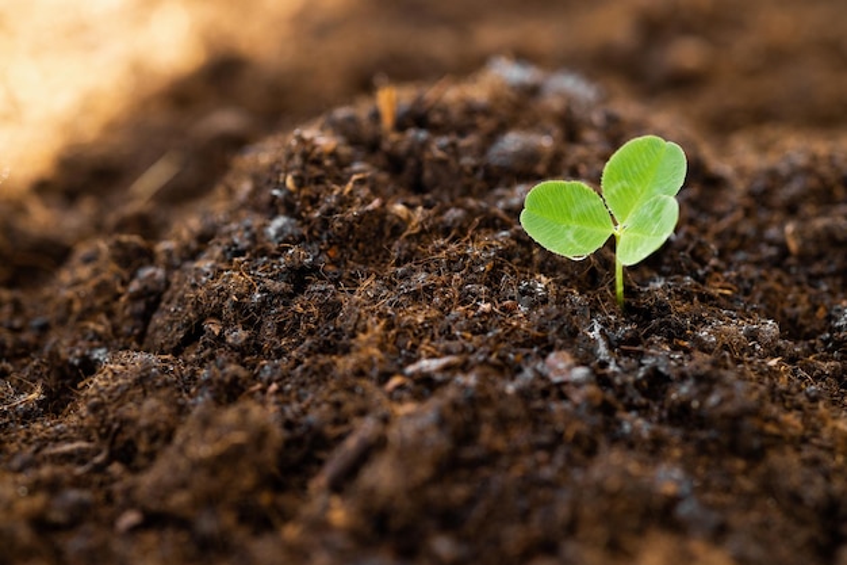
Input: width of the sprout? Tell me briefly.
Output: I'd say 0.029 m.
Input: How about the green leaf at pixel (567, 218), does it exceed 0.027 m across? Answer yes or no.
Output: no
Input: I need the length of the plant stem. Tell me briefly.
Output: It measures roughly 0.012 m.
